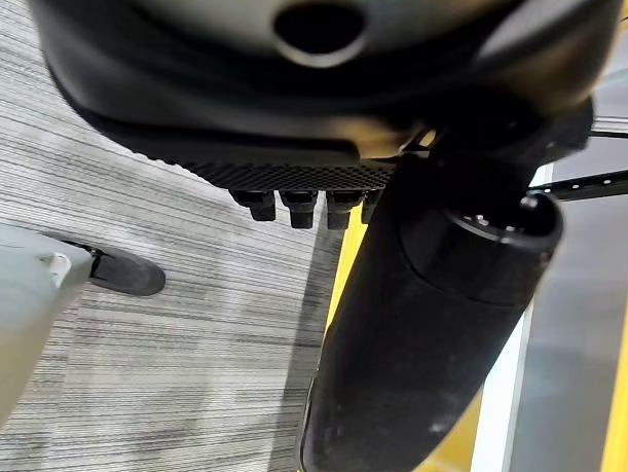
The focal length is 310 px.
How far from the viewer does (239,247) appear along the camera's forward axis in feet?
1.932

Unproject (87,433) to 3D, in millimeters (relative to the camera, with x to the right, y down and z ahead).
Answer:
(-353, 308, 480)

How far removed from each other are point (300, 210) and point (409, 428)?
124 mm

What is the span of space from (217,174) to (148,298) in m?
0.515

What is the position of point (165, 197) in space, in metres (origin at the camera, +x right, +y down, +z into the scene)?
(-0.246, -0.063, 0.530)

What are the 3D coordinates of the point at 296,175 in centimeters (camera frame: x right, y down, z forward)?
(-0.4, -1.6, 8.1)

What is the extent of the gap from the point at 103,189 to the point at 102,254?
3.99 inches

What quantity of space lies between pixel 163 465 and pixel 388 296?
668 mm

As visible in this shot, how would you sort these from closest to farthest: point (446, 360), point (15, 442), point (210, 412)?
point (446, 360) < point (15, 442) < point (210, 412)

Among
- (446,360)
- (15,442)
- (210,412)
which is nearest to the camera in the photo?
(446,360)

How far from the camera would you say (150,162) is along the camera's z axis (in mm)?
519

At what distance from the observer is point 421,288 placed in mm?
59

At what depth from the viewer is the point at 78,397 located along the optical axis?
475mm

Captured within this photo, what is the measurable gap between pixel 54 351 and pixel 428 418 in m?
0.580

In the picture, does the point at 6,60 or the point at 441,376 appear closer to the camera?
the point at 441,376

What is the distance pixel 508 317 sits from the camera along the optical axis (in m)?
0.060

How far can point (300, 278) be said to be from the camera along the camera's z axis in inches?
25.59

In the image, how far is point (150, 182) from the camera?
0.520 meters

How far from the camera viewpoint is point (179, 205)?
0.540 metres

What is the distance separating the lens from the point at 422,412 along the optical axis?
7.0 cm

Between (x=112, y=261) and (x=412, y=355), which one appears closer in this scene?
(x=412, y=355)

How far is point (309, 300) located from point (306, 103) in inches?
24.83
